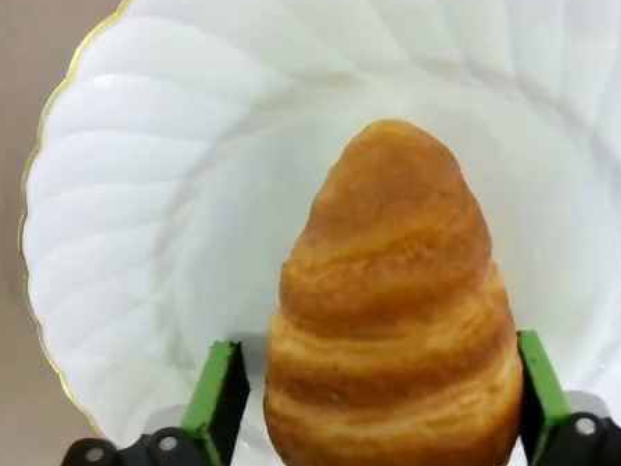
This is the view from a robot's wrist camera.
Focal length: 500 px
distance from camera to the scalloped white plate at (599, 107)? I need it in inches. ~4.3 inches
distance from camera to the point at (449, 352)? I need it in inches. ~4.0 inches
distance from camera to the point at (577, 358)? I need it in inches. ~5.7 inches
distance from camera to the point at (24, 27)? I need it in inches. ~4.5 inches
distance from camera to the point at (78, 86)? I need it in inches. ~4.2 inches
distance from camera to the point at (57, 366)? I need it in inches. ~5.6 inches
